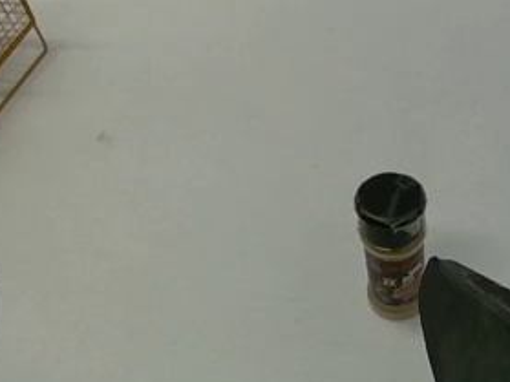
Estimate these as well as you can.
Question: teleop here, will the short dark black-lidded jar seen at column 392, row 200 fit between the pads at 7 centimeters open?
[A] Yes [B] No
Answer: A

